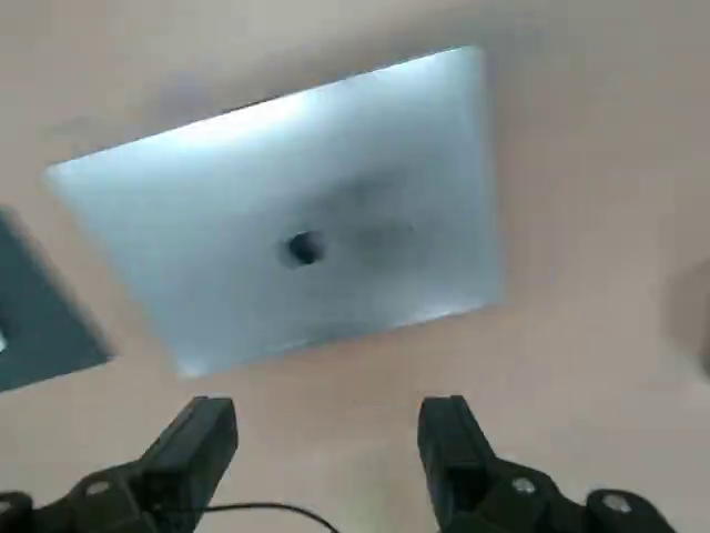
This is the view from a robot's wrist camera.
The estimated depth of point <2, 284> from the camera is 352 mm.
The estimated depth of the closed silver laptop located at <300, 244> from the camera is 347 mm.
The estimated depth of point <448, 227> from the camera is 350 mm.
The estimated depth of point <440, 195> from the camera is 336 mm.
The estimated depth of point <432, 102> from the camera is 301 mm.
